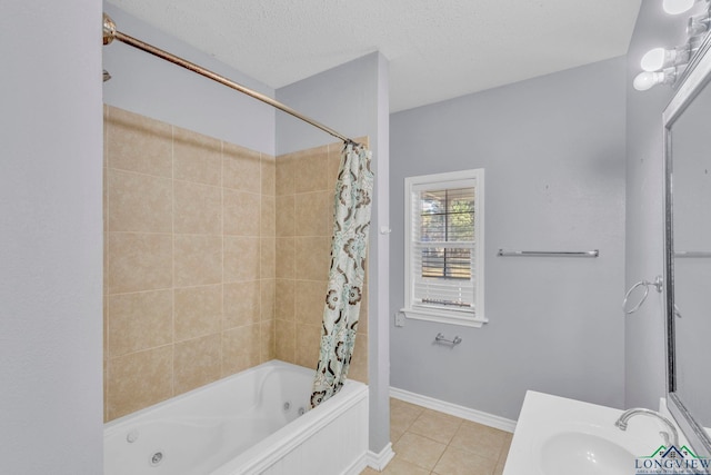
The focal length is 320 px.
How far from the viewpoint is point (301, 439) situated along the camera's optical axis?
1518mm

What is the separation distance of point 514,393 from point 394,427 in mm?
926

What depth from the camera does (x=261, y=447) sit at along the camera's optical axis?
1371mm

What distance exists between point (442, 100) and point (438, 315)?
179cm

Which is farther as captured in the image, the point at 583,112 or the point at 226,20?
the point at 583,112

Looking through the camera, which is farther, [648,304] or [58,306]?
[648,304]

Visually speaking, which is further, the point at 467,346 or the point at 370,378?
the point at 467,346

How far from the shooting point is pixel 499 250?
2432 mm

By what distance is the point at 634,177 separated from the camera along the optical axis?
1.80 metres

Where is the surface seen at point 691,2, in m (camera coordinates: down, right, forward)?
(-0.65, 0.93, 0.89)

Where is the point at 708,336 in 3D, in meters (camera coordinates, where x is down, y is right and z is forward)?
(0.23, 0.83, 0.76)

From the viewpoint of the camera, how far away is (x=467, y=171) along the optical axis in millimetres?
2568

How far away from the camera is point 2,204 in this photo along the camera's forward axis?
0.51 metres

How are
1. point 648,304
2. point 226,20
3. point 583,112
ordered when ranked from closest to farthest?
point 648,304 < point 226,20 < point 583,112

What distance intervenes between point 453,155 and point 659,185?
4.75 ft

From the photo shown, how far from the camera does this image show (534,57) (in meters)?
2.10

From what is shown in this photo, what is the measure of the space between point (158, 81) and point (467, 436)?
307 centimetres

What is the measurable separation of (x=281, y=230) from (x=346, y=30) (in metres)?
1.40

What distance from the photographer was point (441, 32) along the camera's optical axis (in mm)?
1877

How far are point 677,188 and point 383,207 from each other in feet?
4.58

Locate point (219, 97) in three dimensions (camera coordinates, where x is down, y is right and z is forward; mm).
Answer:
(-943, -917, 2176)

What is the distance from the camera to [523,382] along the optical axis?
234 centimetres

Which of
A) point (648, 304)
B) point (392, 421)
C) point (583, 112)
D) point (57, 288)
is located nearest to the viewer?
point (57, 288)
